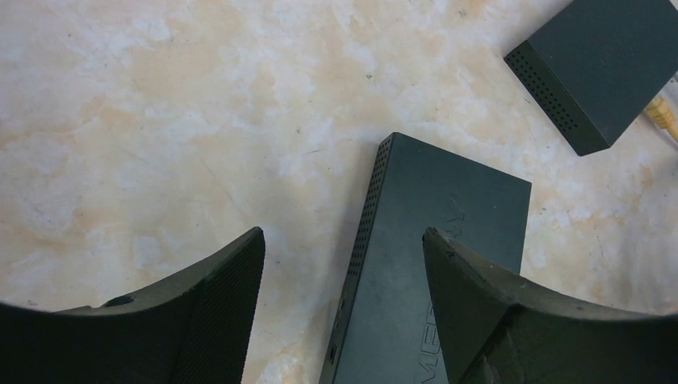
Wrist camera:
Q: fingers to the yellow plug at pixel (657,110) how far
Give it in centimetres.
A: 30.1 cm away.
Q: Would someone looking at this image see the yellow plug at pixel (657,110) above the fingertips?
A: Yes.
